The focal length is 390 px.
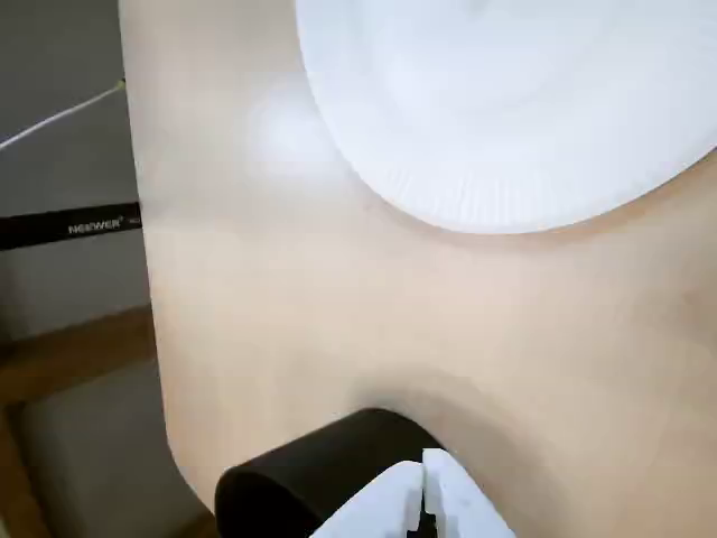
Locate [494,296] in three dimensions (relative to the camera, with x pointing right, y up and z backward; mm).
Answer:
(75, -1, -174)

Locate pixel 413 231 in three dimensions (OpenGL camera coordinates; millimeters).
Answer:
(42, 30, -188)

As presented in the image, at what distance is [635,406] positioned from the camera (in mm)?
154

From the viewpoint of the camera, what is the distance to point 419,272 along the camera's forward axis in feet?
0.63

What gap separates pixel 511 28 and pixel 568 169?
54mm

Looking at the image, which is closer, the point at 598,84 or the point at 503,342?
the point at 598,84

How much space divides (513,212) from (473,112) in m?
0.04

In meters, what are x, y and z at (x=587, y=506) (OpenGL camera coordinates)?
(0.120, -0.097, -0.178)

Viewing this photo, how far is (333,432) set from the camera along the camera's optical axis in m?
0.21

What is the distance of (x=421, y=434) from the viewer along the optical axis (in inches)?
8.54

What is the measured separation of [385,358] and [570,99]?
0.15m

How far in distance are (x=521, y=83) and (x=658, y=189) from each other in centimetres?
5.8

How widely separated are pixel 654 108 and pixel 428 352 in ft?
0.43

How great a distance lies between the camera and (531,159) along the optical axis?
139 mm

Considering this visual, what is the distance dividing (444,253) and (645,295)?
0.248 ft

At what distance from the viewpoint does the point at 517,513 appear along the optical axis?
0.665 feet

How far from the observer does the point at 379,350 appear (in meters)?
0.23

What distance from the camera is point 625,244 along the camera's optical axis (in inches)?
5.51

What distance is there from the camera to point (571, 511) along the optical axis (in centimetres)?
18.3

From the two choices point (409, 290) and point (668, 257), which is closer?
point (668, 257)

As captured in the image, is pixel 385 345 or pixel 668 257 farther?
pixel 385 345
